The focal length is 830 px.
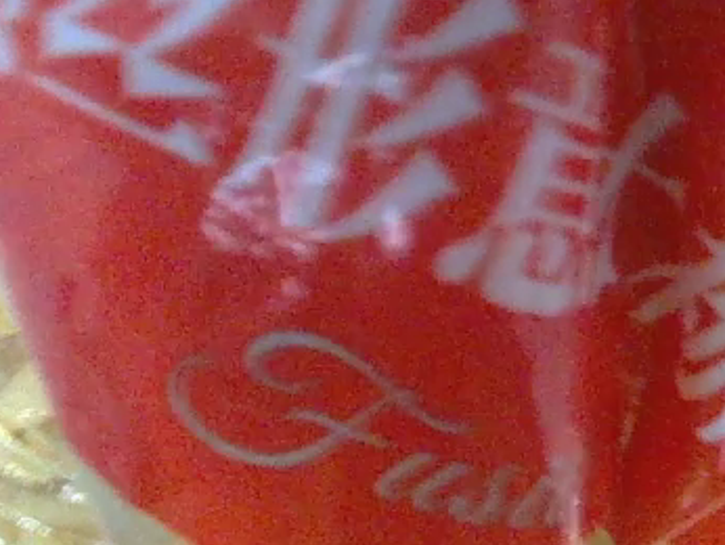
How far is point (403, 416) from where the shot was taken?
0.073 metres

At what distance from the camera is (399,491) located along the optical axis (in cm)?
7.5

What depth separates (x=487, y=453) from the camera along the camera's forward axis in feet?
0.241

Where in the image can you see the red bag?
(357, 210)

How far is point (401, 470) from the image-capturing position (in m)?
0.074

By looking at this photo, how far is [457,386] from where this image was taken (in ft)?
0.235

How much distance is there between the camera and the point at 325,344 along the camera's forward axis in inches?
2.81

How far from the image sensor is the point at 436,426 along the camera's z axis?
0.239 ft

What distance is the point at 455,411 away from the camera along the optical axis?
7.2cm
